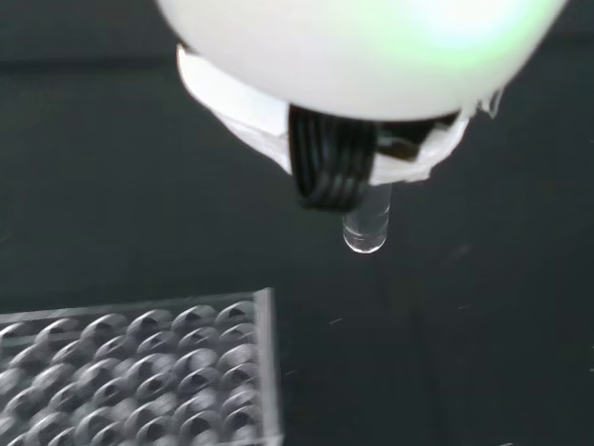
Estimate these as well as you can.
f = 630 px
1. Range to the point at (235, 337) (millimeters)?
417 millimeters
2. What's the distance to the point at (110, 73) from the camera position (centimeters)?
51.4 centimeters
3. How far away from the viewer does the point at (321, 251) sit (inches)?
17.9 inches
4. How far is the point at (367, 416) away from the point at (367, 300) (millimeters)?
80 millimeters
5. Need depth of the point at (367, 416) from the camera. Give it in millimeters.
402 millimeters
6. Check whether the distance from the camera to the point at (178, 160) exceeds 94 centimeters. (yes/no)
no
